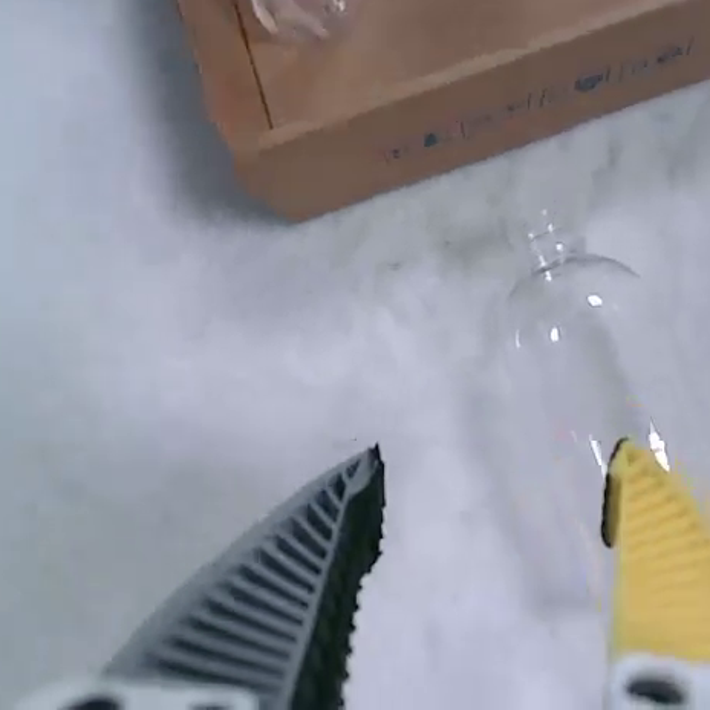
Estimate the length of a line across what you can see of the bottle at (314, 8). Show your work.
Actual span ≈ 3.4 cm
Opposite edges: (253, 8), (355, 8)
Apparent span = 355 - 253 = 102 px
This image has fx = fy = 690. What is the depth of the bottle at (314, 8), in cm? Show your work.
Depth = focal length * actual span / apparent span = 690 * 3.4 / 102 = 23.0 cm
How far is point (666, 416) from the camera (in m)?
0.208
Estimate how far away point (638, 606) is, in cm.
8.9
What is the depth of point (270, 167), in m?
0.180
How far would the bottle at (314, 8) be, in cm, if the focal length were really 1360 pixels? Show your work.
Depth = focal length * actual span / apparent span = 1360 * 3.4 / 102 = 45.3 cm
